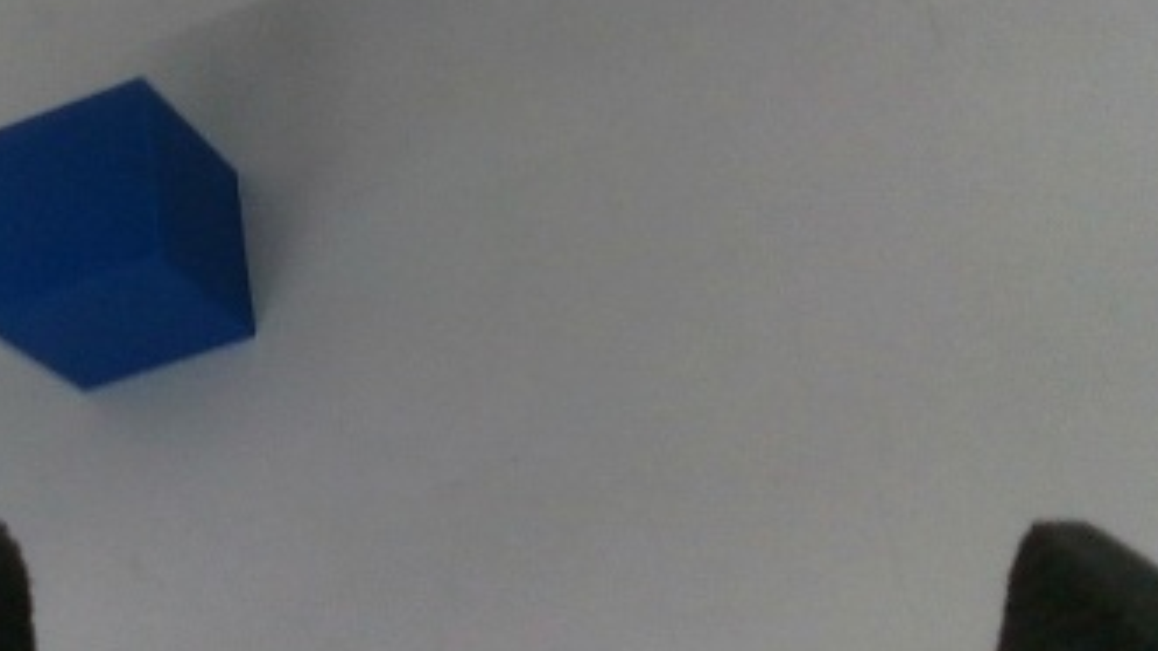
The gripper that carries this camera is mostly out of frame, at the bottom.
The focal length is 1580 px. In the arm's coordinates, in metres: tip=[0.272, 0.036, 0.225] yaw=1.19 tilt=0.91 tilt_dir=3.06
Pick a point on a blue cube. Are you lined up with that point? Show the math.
Blue cube: pixel (110, 236)
Where the gripper would land if lowered straight down: below the image
Offset right in the image ≈ -0.148 m
Offset up in the image ≈ 0.144 m
Image right, in the arm's axes = (cos(yaw), sin(yaw)) = (cos(1.19), sin(1.19)) = (0.372, 0.928)
Image up, in the arm's axes = (-sin(yaw), cos(yaw)) = (-0.928, 0.372)
Move = offset right × image right + offset up × image up = -0.148 × (0.372, 0.928) + 0.144 × (-0.928, 0.372) = (-0.189, -0.084) m
Target = tip + move = (0.272, 0.036) + (-0.189, -0.084) = (0.083, -0.048) m
Distance to move = √((-0.189)² + (-0.084)²) = 0.207 m
Lined up (within 0.02 m)? 0.207 ≥ 0.02, so no
